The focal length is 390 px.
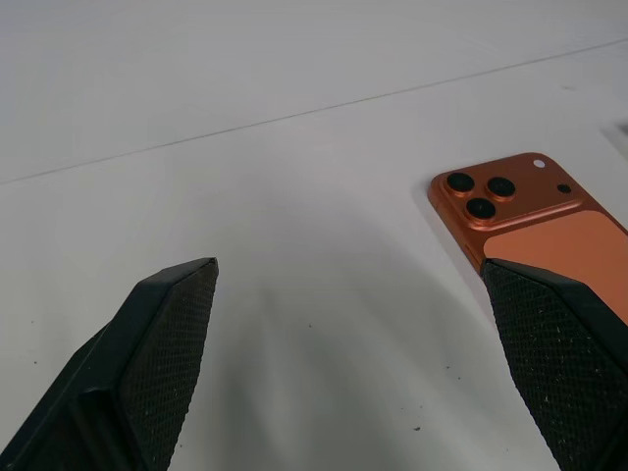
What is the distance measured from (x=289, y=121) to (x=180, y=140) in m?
0.067

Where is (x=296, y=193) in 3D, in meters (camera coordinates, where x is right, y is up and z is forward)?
(-0.009, 0.023, 0.204)

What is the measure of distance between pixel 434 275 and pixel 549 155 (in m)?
0.119

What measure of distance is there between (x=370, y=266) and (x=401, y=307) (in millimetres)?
24

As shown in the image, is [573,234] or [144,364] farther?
[573,234]

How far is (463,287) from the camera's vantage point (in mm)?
173

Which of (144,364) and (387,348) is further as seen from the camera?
(387,348)

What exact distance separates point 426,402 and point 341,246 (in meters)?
0.077

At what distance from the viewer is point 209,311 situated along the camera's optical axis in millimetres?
97

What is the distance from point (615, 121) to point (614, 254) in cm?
12.2

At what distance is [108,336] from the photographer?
6.3 centimetres

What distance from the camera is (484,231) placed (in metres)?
0.177

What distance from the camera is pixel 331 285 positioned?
0.172 metres

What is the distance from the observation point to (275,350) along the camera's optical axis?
15.2 cm

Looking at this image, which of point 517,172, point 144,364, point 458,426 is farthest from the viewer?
point 517,172

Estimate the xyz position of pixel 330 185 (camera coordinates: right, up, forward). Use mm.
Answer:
(8, 28, 209)

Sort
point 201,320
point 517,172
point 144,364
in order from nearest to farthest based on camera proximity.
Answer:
point 144,364, point 201,320, point 517,172

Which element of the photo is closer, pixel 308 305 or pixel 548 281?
pixel 548 281

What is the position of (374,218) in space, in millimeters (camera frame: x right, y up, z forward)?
(30, 10, 197)

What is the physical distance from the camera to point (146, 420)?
62mm

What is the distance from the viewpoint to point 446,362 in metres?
0.148

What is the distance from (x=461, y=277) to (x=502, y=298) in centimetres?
8.8

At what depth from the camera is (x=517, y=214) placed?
0.596 ft
